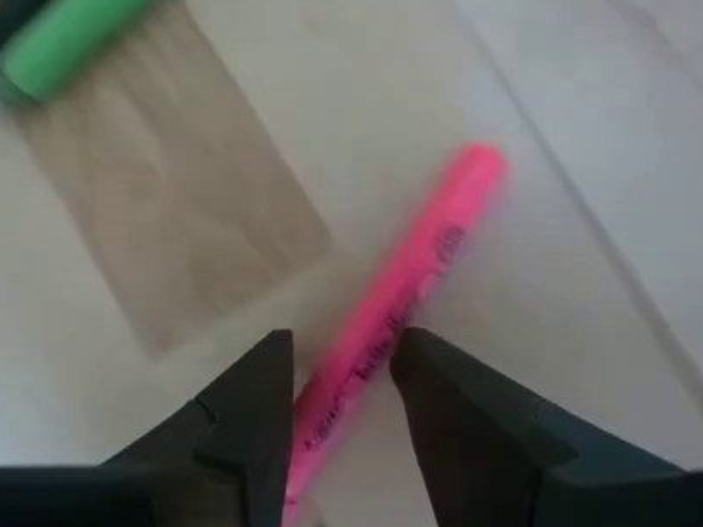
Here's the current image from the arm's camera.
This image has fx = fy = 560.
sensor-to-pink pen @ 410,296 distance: 101 mm
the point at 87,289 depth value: 104 mm
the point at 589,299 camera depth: 104 mm
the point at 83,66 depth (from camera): 107 mm
